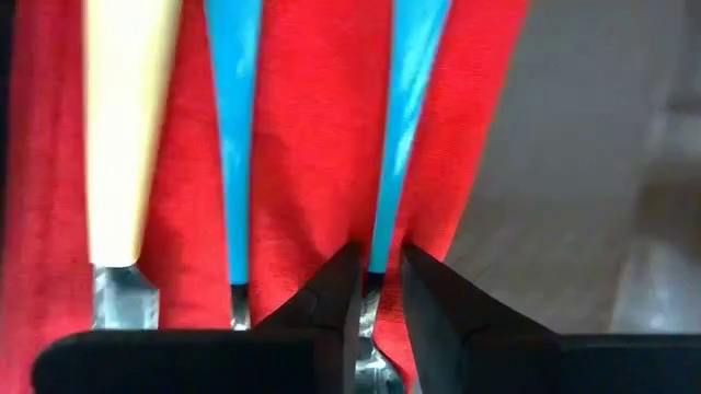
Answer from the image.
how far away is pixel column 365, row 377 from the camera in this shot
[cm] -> 10.9
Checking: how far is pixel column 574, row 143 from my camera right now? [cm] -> 10.4
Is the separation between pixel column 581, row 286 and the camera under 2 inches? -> nope
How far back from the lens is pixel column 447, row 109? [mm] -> 99
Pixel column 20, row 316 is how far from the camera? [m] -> 0.101
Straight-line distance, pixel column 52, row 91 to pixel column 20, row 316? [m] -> 0.065
